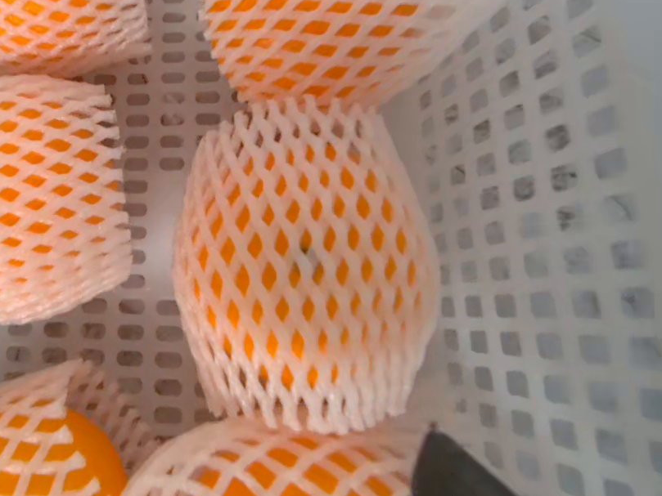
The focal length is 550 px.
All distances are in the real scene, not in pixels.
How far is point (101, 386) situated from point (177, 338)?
3.7cm

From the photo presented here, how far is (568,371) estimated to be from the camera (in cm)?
18.8

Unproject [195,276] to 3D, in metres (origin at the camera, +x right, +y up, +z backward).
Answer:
(-0.043, -0.009, -0.176)

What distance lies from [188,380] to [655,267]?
147mm

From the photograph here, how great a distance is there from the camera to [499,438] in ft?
0.701

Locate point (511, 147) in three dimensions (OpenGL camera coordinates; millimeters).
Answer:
(54, 32, -202)

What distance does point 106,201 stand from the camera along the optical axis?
0.544ft

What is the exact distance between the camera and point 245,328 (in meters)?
0.172

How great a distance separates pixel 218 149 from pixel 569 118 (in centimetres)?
10.0

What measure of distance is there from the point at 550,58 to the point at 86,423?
0.579ft

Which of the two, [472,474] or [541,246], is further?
[541,246]

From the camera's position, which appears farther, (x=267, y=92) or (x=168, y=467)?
(x=267, y=92)

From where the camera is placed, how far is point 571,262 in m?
0.189

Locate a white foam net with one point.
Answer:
[302,258]

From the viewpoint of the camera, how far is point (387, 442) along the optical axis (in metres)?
0.190

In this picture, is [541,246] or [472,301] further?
[472,301]

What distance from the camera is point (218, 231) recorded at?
0.175 meters

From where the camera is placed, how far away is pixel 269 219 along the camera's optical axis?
0.175 metres
